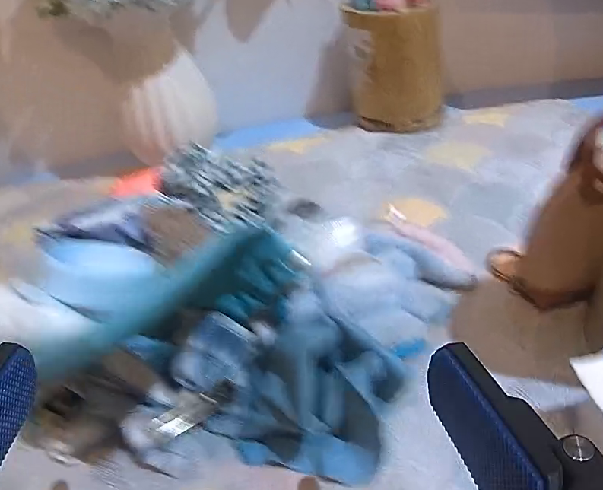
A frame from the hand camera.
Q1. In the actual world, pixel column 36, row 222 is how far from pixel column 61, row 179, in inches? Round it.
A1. The vector from pixel column 36, row 222 to pixel column 61, row 179 has a length of 5 inches.

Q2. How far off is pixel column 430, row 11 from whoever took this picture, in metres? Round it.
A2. Looking through the camera, pixel column 430, row 11 is about 0.37 metres away.

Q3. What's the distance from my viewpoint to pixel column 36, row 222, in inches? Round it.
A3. Seen from the camera, pixel column 36, row 222 lies at a depth of 16 inches.

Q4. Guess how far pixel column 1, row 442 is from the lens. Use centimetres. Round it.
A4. From where the picture was taken, pixel column 1, row 442 is about 8 centimetres away.

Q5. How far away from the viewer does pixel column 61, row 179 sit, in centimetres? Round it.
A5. Looking through the camera, pixel column 61, row 179 is about 49 centimetres away.

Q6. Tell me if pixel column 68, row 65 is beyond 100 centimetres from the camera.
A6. Nope

